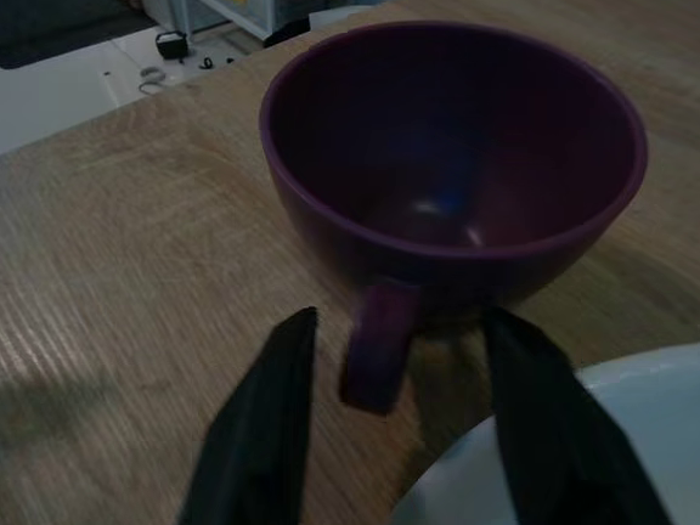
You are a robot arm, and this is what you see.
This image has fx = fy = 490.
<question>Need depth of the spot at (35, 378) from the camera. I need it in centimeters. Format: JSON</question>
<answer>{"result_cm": 14.2}</answer>
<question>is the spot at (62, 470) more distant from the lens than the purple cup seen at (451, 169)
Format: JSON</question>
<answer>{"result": false}</answer>
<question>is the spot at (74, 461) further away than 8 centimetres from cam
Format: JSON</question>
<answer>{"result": true}</answer>
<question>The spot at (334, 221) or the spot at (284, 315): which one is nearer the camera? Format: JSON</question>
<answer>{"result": "spot at (334, 221)"}</answer>
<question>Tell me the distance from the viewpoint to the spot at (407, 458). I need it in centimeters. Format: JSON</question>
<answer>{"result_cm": 13.0}</answer>
